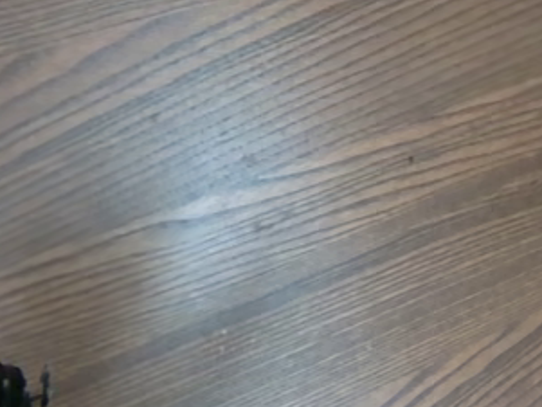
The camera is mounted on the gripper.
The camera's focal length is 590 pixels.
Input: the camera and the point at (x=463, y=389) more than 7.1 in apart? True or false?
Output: true
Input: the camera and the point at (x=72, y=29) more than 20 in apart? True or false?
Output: false
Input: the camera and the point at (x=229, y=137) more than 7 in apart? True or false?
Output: true
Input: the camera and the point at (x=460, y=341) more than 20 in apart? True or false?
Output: false
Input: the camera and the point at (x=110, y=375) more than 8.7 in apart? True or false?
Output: true
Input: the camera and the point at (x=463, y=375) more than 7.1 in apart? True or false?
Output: true
